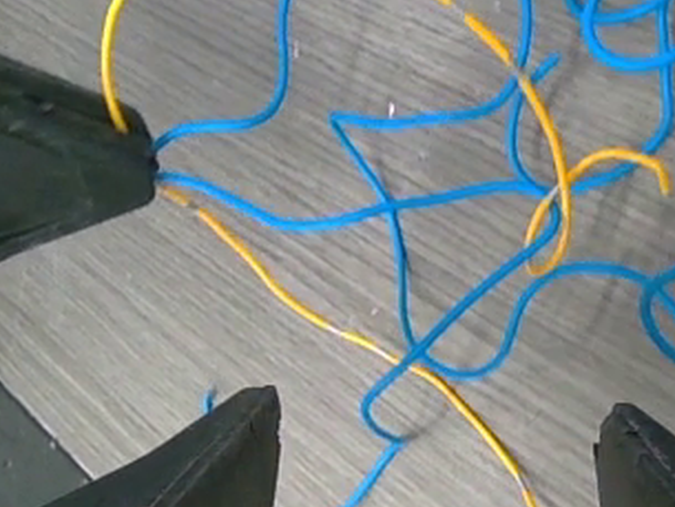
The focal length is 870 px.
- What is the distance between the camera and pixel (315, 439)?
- 23.7 cm
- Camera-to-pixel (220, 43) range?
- 24.6 cm
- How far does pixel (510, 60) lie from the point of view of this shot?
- 18.3 cm
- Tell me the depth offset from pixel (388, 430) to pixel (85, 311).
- 8.9 cm
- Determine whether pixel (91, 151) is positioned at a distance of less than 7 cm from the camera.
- no
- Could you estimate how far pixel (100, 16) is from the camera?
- 28.2 cm
